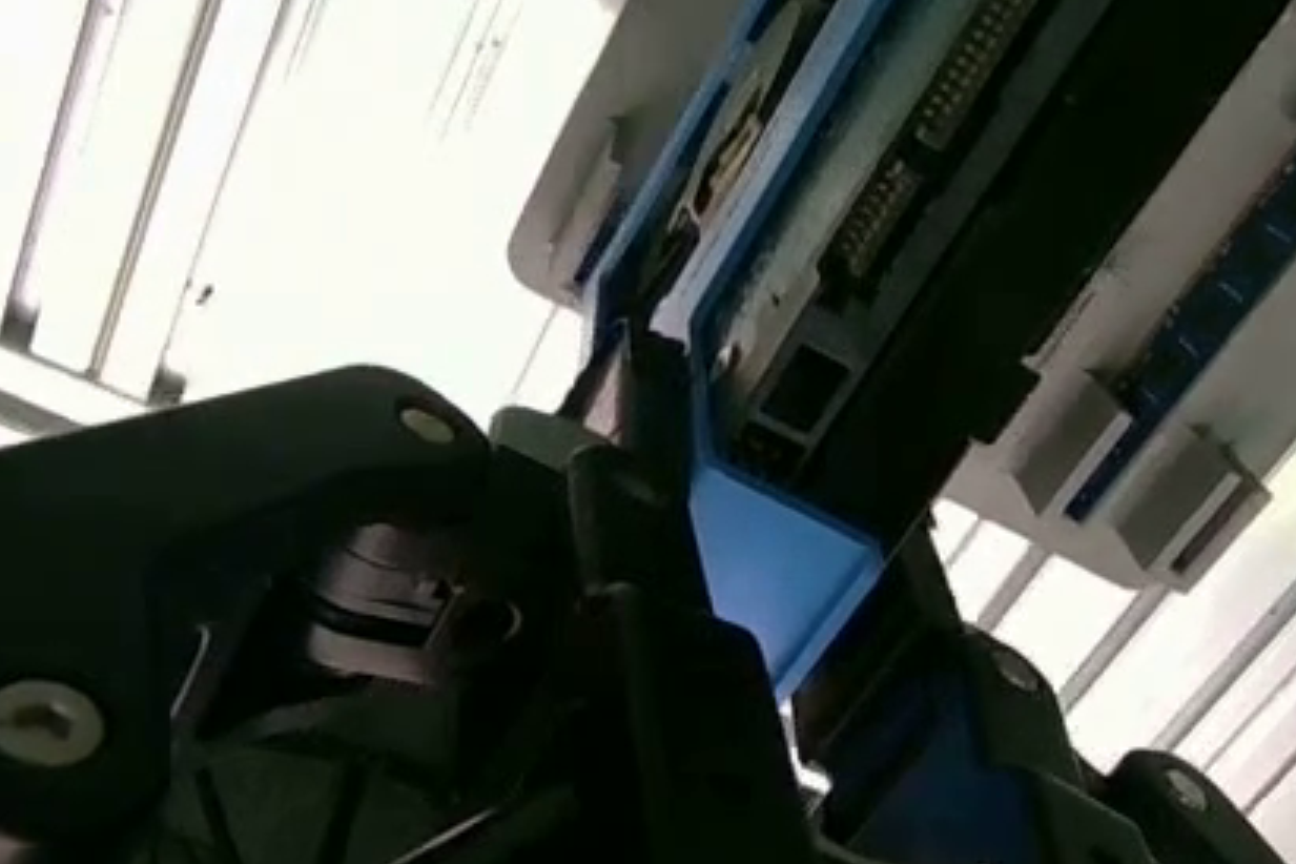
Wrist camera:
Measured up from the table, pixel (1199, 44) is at 20.6 cm.
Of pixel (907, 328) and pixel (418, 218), pixel (418, 218) is lower.
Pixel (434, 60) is 0.0 cm above the table.
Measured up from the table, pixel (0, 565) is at 24.7 cm.
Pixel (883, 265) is 19.9 cm above the table.
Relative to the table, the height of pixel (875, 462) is 20.3 cm.
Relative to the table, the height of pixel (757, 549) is 20.5 cm.
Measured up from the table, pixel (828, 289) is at 19.7 cm.
